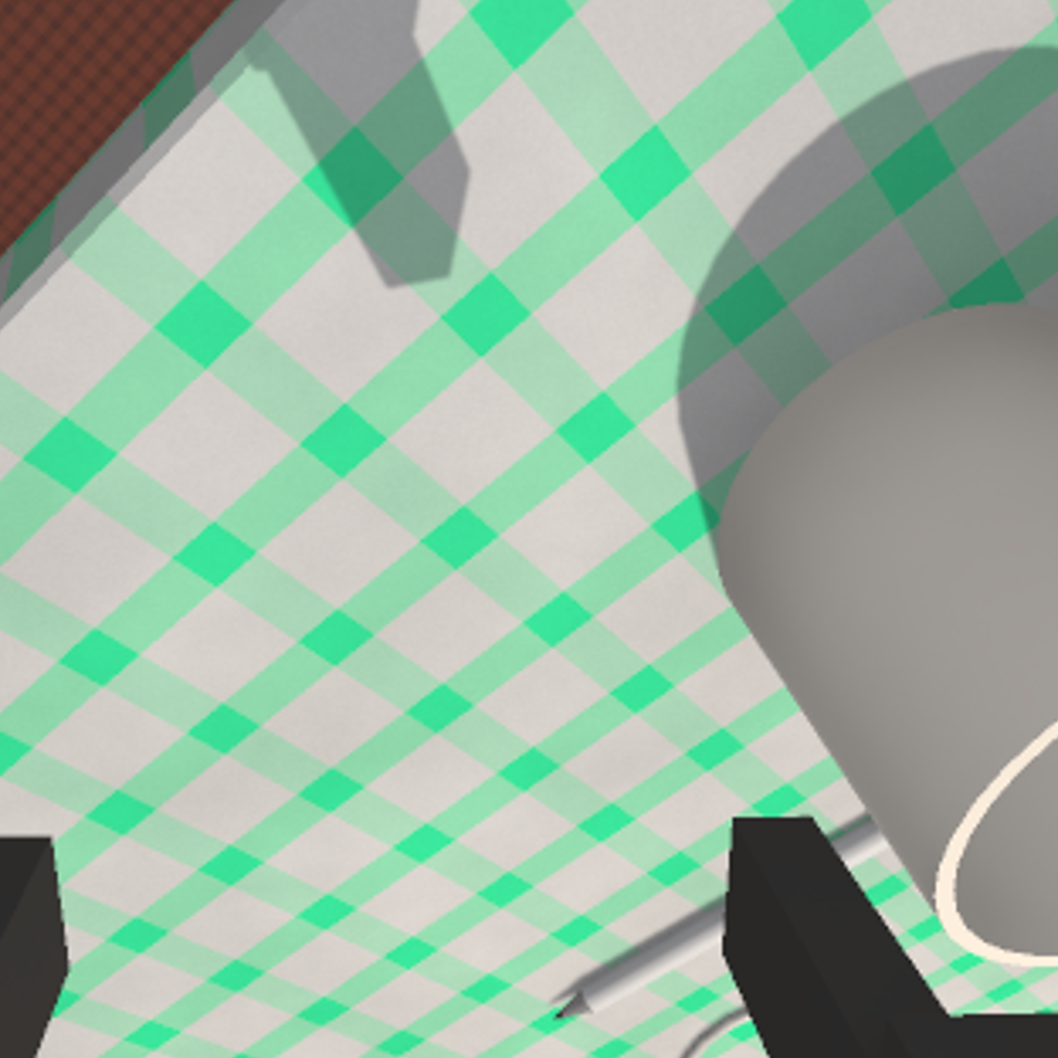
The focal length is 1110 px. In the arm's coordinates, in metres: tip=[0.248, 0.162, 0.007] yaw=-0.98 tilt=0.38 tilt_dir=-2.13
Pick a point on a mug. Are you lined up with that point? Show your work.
Mug: at (1025, 595)
Spot straight below the gripper: (307, 501)
Error right in the picture ≈ 0.096 m
Error up in the picture ≈ 0.014 m (measured in the arm's xy plane; from this camera angle, the point appears below the landing spot)
Picture right, in the arm's axes = (cos(yaw), sin(yaw)) = (cos(-0.98), sin(-0.98)) = (0.557, -0.830)
Picture up, in the arm's axes = (-sin(yaw), cos(yaw)) = (0.830, 0.557)
Move = error right * picture right + error up * picture up = 0.096 * (0.557, -0.830) + 0.014 * (0.830, 0.557) = (0.065, -0.072) m
Goal = tip + move = (0.248, 0.162) + (0.065, -0.072) = (0.313, 0.090) m
Length of the move = sqrt(0.065^2 + (-0.072)^2) = 0.097 m
Lined up (within 0.02 m)? 0.097 >= 0.02, so no
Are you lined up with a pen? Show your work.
Pen: at (696, 937)
Spot straight below the gripper: (307, 501)
Error right in the picture ≈ 0.099 m
Error up in the picture ≈ -0.161 m
Picture right, in the arm's axes = (cos(yaw), sin(yaw)) = (cos(-0.98), sin(-0.98)) = (0.557, -0.830)
Picture up, in the arm's axes = (-sin(yaw), cos(yaw)) = (0.830, 0.557)
Move = error right * picture right + error up * picture up = 0.099 * (0.557, -0.830) + (-0.161) * (0.830, 0.557) = (-0.078, -0.172) m
Goal = tip + move = (0.248, 0.162) + (-0.078, -0.172) = (0.170, -0.010) m
Length of the move = sqrt((-0.078)^2 + (-0.172)^2) = 0.189 m
Lined up (within 0.02 m)? 0.189 >= 0.02, so no
